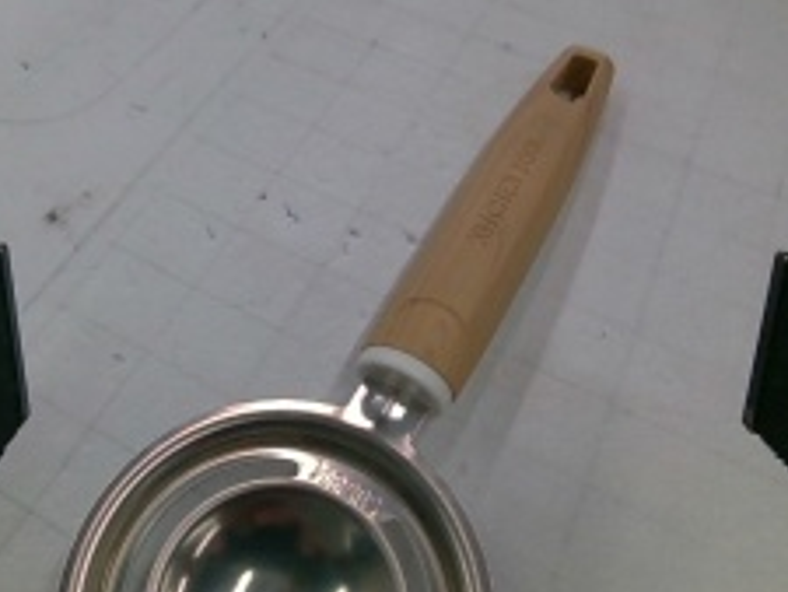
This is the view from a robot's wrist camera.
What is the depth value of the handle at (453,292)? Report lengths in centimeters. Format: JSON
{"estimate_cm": 15.7}
